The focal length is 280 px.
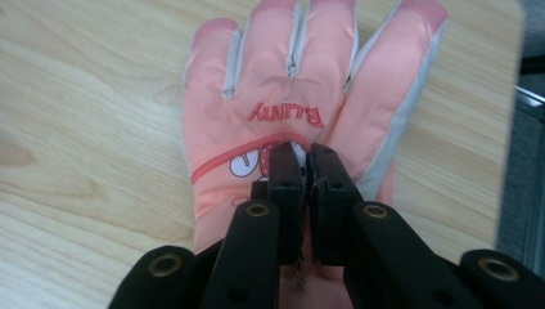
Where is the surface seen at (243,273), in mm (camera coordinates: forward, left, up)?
(52, 5, -22)

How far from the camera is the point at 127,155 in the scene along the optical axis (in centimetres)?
13.6

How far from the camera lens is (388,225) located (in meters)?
0.07

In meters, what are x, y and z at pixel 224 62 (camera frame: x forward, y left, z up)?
(0.127, 0.021, 0.042)

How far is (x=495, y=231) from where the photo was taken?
0.476ft

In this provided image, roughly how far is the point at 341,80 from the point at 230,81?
0.162 feet

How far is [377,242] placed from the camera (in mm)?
60

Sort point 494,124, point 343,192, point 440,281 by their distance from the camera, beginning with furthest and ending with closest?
1. point 494,124
2. point 343,192
3. point 440,281

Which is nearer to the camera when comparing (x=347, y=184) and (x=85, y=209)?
(x=347, y=184)

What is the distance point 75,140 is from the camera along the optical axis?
135 mm

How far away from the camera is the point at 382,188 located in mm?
127

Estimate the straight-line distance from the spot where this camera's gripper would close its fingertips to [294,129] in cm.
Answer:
1.9

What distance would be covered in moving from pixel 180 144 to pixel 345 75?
0.09 metres

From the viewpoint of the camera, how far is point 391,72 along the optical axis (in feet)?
0.39

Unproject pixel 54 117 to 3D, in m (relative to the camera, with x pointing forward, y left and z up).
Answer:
(0.138, 0.108, 0.019)

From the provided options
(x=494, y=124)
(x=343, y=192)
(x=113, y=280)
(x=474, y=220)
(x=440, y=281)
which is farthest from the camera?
(x=494, y=124)

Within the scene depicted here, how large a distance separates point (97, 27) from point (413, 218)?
0.20 m

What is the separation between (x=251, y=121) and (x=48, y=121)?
103 millimetres

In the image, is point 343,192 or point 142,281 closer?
point 142,281

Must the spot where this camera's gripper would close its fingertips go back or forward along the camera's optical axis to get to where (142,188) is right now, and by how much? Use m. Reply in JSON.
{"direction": "forward", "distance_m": 0.019}

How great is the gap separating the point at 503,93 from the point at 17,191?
27.2 cm

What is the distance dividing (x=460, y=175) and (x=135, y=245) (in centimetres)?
17.0

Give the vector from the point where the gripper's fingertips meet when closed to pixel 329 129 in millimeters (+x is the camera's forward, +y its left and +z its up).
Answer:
(10, -17, 19)

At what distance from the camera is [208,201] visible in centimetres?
10.4

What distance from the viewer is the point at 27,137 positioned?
0.13 metres

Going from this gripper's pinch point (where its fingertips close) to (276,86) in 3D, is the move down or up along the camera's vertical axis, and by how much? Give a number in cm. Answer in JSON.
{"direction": "up", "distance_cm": 3.9}

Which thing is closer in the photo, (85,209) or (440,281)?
(440,281)
